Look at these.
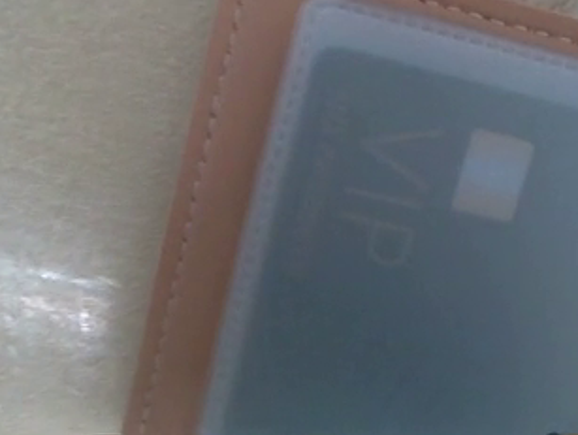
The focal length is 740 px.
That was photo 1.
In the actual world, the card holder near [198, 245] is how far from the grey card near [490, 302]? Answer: ~0.042 metres.
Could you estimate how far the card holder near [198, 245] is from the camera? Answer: ~0.109 metres.
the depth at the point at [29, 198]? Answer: ~0.111 metres.
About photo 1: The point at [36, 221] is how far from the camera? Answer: ~0.112 metres.
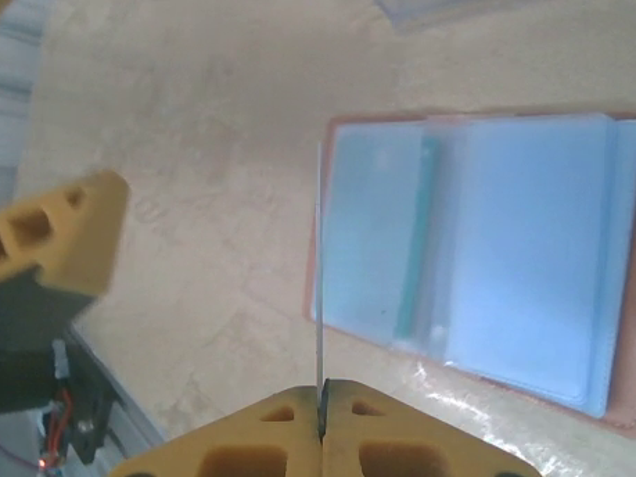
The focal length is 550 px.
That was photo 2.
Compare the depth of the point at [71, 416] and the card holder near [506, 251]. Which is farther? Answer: The point at [71, 416].
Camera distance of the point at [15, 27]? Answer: ~0.664 metres.
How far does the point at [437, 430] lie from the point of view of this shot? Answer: ~0.075 metres.
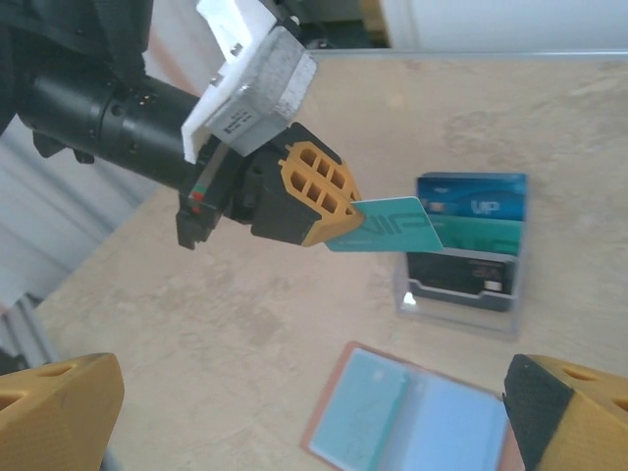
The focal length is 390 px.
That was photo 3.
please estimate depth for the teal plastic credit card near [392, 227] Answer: ~0.238 metres.
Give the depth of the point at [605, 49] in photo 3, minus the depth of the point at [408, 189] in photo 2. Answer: 0.257 metres.
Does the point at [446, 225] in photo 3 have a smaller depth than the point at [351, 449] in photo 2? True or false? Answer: False.
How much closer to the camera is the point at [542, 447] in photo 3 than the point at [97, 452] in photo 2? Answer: 0.365 metres.
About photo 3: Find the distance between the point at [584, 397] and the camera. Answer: ~0.069 metres.
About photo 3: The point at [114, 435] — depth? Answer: ~0.424 metres.
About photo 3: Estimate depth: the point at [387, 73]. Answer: ~0.665 metres.
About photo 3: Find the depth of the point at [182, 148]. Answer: ~0.209 metres.
